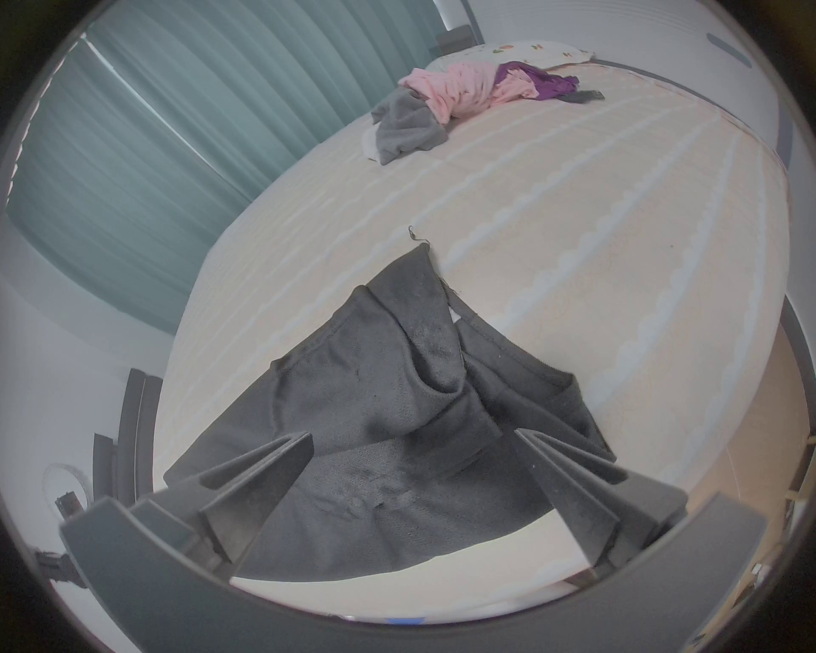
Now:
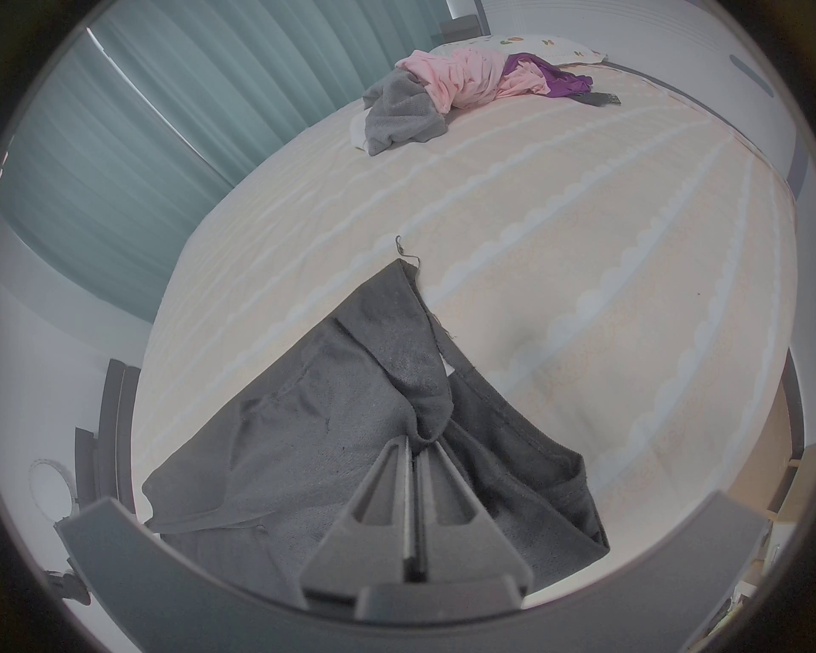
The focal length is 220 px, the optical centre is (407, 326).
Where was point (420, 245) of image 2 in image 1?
[429, 231]
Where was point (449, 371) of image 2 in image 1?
[456, 318]
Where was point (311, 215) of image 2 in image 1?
[333, 217]
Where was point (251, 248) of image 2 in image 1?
[278, 249]
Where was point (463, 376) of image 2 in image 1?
[468, 321]
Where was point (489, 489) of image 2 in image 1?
[497, 406]
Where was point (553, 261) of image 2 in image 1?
[537, 232]
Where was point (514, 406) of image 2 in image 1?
[511, 340]
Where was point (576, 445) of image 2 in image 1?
[567, 367]
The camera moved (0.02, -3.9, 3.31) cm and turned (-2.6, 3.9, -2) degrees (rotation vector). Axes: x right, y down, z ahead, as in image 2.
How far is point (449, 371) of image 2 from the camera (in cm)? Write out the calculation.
In image 1: (456, 318)
Lens distortion: small
Without the rotation = (456, 318) rotated by (2.6, -3.9, 2) degrees = (441, 310)
Parallax in y = 310 − 371 = -61 px
Pixels from centre = 310 − 326 = -16 px
Depth = (focal length × move down − pixels from centre × move ahead) / parallax = (220 × (-3.9) − (-16) × 3.31) / (-61) = (-858 − (-52.96)) / (-61) = -805.04 / (-61) = 13.2 cm
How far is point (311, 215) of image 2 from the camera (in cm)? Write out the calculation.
In image 1: (333, 217)
Lens distortion: too large to triangulate
Estimated depth ≈ 27.6 cm
